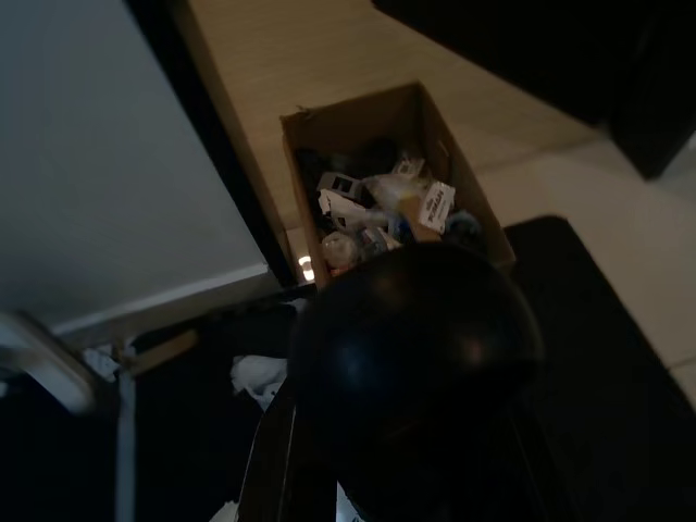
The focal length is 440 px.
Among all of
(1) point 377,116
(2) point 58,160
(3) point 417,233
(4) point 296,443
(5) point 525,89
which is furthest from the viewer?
(5) point 525,89

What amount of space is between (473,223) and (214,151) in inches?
16.08

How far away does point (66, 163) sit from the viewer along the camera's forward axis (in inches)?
18.66

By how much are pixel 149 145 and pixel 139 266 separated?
0.248 meters

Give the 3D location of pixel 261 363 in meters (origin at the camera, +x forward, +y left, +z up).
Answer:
(0.714, 0.139, -0.176)

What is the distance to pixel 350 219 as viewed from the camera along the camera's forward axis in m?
0.770

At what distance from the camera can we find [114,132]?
45.7 centimetres

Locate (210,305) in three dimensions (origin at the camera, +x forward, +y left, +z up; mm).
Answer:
(784, 244, -88)

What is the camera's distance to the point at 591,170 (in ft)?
2.953

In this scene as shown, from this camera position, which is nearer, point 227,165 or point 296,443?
point 296,443

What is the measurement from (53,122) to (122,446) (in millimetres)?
522

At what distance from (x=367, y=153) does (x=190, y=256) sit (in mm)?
420

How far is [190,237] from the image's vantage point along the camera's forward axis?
2.094 feet

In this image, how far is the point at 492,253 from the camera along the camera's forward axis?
2.270ft

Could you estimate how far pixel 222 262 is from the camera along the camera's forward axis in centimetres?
71.5

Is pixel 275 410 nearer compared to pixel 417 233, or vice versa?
pixel 275 410

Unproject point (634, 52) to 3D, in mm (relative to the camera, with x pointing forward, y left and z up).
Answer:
(802, -536, 378)

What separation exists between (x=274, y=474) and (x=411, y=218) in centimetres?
66.9

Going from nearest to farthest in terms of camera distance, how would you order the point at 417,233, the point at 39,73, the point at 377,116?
1. the point at 39,73
2. the point at 417,233
3. the point at 377,116

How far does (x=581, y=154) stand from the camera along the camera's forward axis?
3.025 ft

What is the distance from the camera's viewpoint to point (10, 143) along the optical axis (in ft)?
1.432

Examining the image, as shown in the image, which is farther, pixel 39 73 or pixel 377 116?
pixel 377 116

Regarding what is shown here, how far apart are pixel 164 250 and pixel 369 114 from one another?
46.1cm
